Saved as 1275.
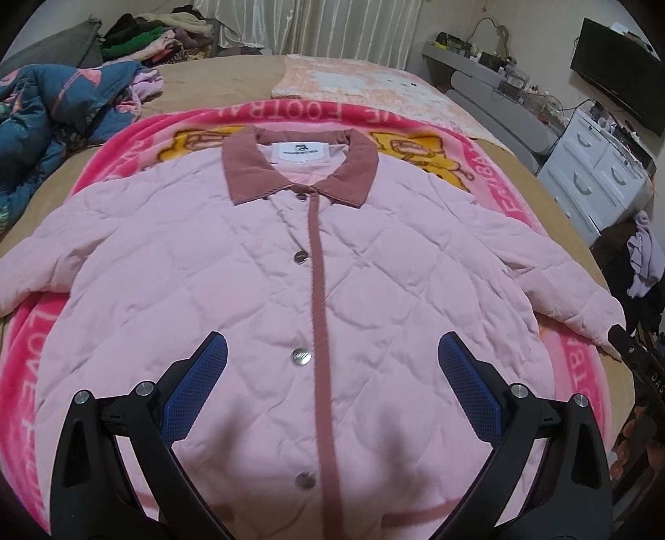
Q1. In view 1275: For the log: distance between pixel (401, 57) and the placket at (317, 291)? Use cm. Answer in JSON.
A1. {"answer_cm": 277.0}

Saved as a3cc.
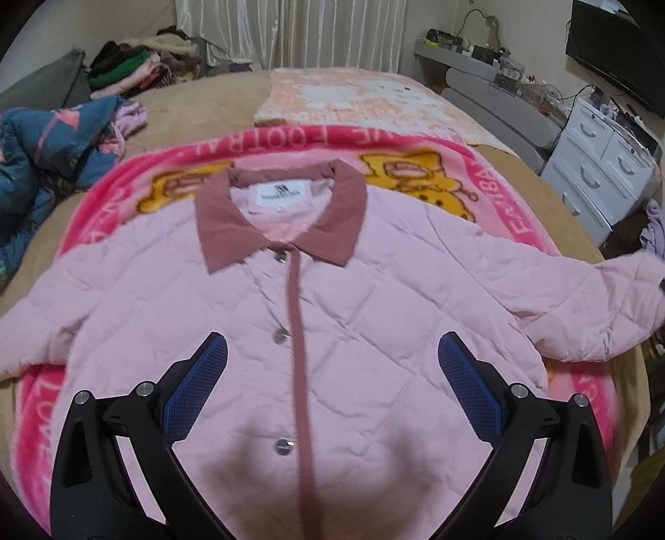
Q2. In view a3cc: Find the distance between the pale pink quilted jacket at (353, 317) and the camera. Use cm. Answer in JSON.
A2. {"answer_cm": 24.2}

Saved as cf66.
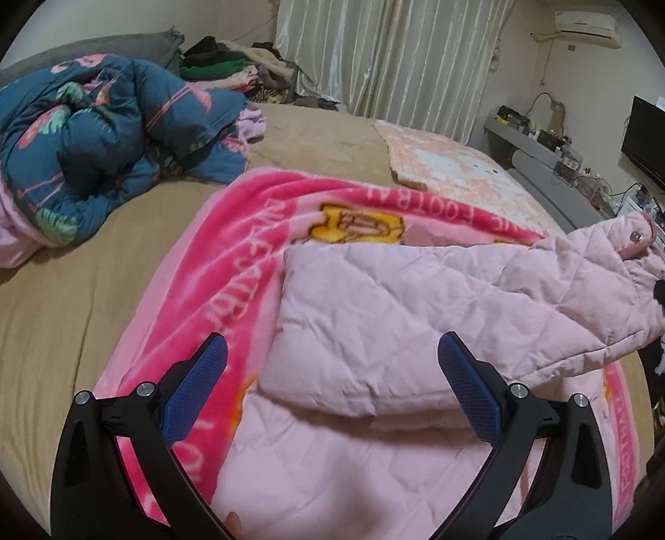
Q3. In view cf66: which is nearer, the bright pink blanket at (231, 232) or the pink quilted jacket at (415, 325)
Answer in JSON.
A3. {"answer": "pink quilted jacket"}

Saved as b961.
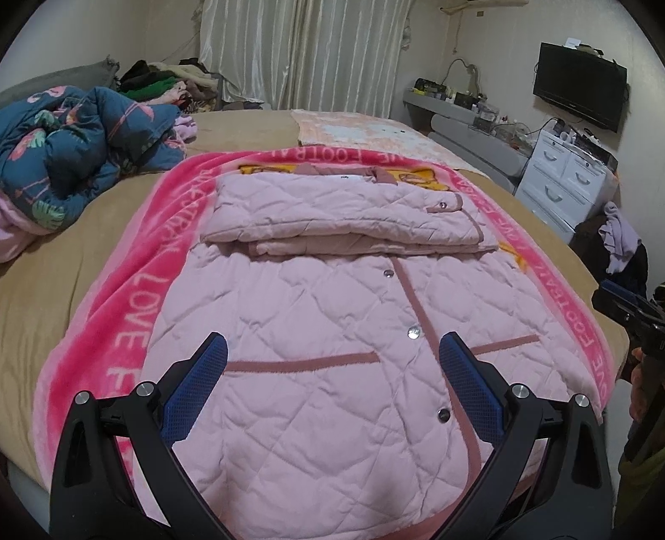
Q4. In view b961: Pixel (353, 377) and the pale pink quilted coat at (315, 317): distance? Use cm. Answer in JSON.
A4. {"answer_cm": 8.1}

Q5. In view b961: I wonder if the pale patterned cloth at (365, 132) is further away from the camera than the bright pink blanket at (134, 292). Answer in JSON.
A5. {"answer": true}

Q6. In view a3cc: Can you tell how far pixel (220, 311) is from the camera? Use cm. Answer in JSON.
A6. {"answer_cm": 23.5}

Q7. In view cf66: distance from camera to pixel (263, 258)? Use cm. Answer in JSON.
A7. {"answer_cm": 36.2}

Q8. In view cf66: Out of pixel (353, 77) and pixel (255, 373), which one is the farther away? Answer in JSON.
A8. {"answer": "pixel (353, 77)"}

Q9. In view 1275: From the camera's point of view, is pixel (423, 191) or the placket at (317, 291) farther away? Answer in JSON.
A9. {"answer": "pixel (423, 191)"}

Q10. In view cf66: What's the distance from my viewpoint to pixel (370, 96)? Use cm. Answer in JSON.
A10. {"answer_cm": 201.8}

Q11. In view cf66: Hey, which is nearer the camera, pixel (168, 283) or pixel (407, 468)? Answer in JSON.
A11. {"answer": "pixel (407, 468)"}

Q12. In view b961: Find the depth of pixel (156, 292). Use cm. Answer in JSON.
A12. {"answer_cm": 29.3}

